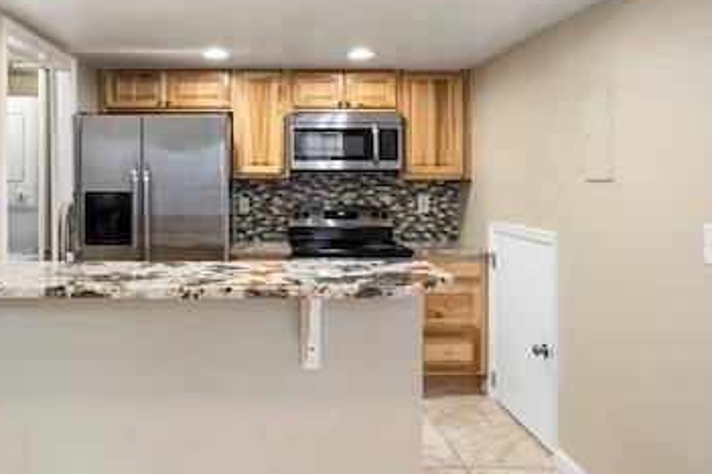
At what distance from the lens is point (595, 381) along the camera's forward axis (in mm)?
2587

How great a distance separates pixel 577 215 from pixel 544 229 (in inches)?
12.4

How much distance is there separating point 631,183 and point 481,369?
185 cm

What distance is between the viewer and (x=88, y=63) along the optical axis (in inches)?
126

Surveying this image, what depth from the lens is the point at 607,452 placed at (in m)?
2.53

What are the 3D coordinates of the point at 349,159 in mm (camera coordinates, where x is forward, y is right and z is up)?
(3687, -61, 533)

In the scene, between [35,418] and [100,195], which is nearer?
[35,418]

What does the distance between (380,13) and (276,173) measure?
1557mm

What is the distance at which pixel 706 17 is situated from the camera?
73.2 inches

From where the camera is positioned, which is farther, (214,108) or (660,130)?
(214,108)

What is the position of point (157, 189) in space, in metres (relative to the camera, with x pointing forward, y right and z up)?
(3.09, -1.17, 0.28)

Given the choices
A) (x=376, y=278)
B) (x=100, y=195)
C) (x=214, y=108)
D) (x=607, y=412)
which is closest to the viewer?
(x=376, y=278)

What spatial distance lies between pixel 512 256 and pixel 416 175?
0.91m

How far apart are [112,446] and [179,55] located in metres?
2.31

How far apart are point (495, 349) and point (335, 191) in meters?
1.47

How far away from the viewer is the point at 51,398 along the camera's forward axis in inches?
62.9

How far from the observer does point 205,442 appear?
66.1 inches

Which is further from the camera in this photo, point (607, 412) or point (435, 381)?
point (435, 381)

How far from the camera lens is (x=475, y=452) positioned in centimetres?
304

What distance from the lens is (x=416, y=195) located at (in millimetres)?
4201

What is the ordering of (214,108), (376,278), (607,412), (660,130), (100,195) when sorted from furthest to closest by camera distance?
(214,108) → (100,195) → (607,412) → (660,130) → (376,278)

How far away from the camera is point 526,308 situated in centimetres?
319

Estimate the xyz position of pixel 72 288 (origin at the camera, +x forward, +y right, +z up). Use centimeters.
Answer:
(130, -71, -13)
